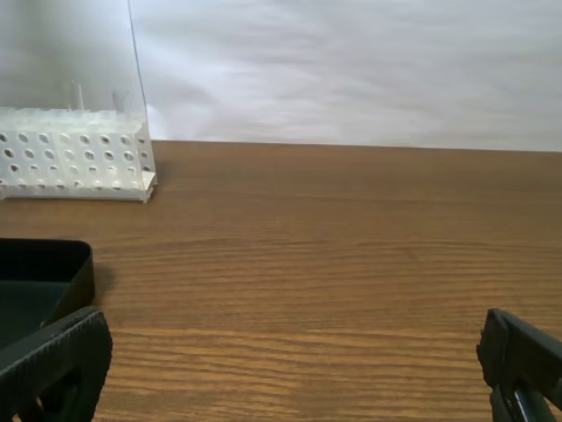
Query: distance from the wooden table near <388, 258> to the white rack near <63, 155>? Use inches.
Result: 14.7 inches
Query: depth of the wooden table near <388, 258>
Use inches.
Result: 15.2 inches
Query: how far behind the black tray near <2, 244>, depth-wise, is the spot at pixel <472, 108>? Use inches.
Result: 10.5 inches
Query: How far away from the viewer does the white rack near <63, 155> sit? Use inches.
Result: 17.2 inches
